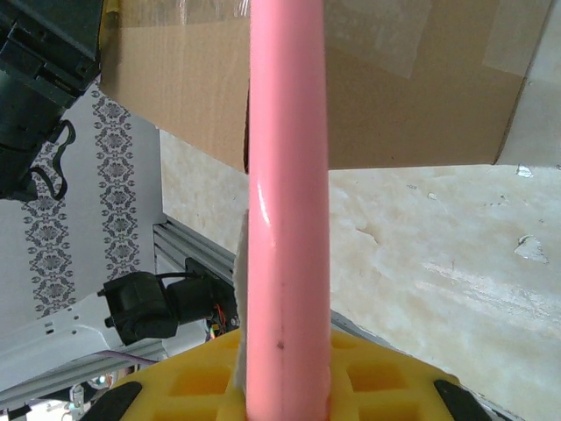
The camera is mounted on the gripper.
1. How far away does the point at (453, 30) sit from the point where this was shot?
The distance between the lens and the point at (453, 30) is 5.2 inches.
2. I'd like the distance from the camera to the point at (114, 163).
Relative to the camera, the point at (114, 163) sits at a depth of 28.1 inches.
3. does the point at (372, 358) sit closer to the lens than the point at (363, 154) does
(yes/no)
Yes.
